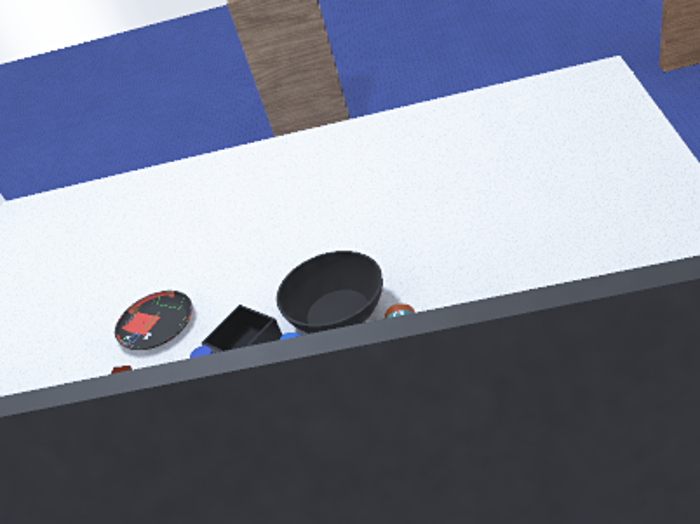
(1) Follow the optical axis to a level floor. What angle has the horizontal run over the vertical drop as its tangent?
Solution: 52 degrees.
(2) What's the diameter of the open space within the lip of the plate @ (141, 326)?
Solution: 14 cm.
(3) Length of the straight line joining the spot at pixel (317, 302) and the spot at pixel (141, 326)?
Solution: 33 cm.
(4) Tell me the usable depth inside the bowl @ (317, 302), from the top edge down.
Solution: 6 cm.
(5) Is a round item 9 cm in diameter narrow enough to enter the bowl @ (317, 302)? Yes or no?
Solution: Yes.
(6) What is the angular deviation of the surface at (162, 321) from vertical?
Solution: 90 degrees.
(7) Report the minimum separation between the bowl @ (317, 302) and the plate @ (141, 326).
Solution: 18 cm.
